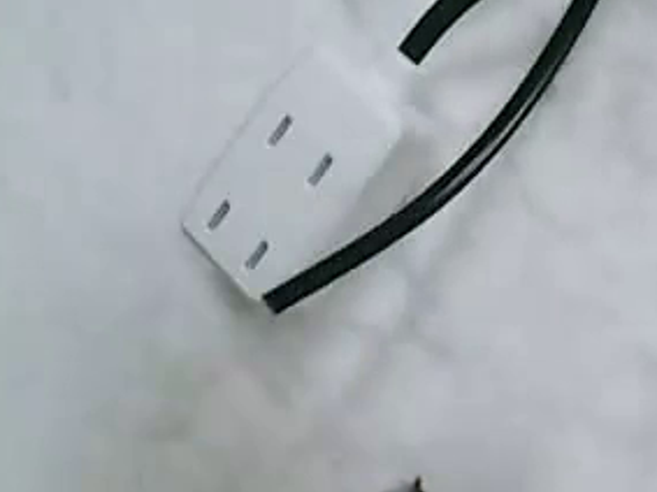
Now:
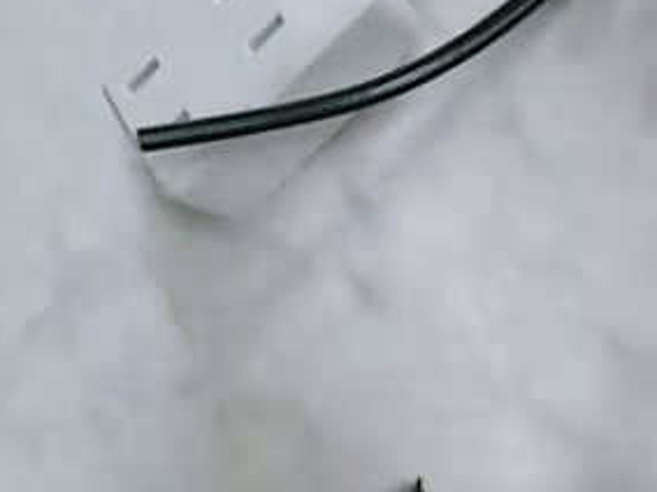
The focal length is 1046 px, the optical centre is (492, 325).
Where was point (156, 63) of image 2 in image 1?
[227, 204]
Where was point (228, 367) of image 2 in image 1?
[327, 428]
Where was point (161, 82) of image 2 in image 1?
[234, 219]
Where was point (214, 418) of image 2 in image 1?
[326, 471]
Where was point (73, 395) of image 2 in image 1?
[197, 474]
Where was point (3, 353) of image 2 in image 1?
[124, 451]
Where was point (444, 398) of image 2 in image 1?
[514, 421]
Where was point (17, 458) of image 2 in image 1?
out of view
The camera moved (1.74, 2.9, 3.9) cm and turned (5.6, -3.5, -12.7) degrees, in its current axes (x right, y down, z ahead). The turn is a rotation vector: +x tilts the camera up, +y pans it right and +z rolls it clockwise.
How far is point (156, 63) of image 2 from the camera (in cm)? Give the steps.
Match in image 1: (227, 204)
Lens distortion: small
With the camera's turn undone = (227, 204) rotated by (-5.6, 3.5, 12.7) degrees = (317, 260)
Parallax in y = 260 - 63 = 197 px
Pixels from centre = 260 - 325 = -65 px
Depth = (focal length * move down - pixels from centre * move ahead) / parallax = (1046 * 2.9 - (-65) * 3.9) / 197 = (3033.4 - (-253.5)) / 197 = 3286.9 / 197 = 16.7 cm
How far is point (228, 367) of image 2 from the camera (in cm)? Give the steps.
Match in image 1: (327, 428)
Lens distortion: small
With the camera's turn undone = (327, 428) rotated by (-5.6, 3.5, 12.7) degrees = (360, 498)
Parallax in x = 360 - 228 = 132 px
Pixels from centre = 360 - 492 = -132 px
Depth = (focal length * move right - pixels from centre * move ahead) / parallax = (1046 * 1.74 - (-132) * 3.9) / 132 = (1820.04 - (-514.8)) / 132 = 2334.84 / 132 = 17.7 cm
